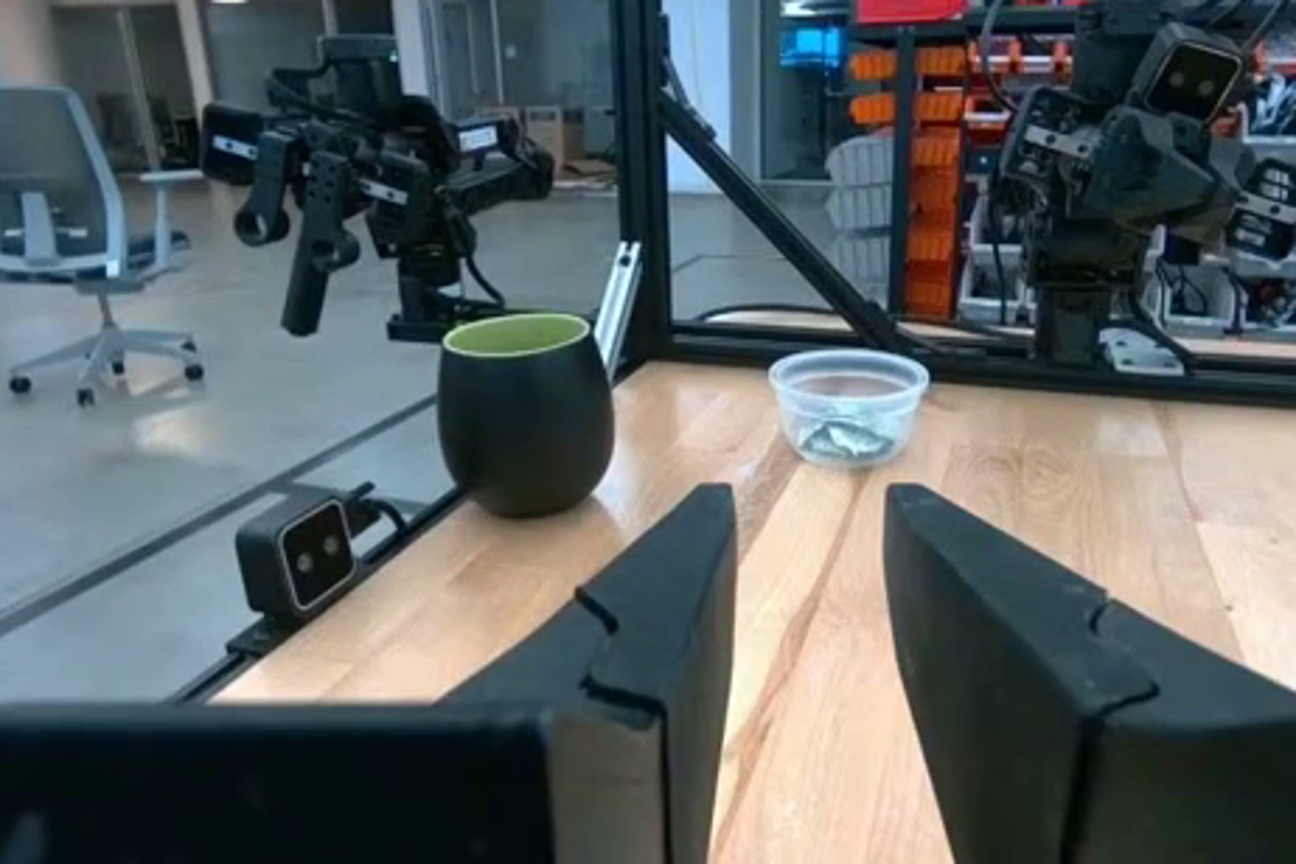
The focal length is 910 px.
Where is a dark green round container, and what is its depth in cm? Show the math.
Position in the image: (523, 410)
Opposite edges: (519, 319), (532, 515)
Size in the image = sqrt((532 - 519)**2 + (515 - 319)**2) = 196 px
Actual size ~ 11.5 cm
Depth = focal length * actual size / size in the image = 910 * 11.5 / 196 = 53.4 cm
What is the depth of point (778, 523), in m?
0.52
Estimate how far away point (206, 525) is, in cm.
238.6
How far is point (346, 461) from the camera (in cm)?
276.3
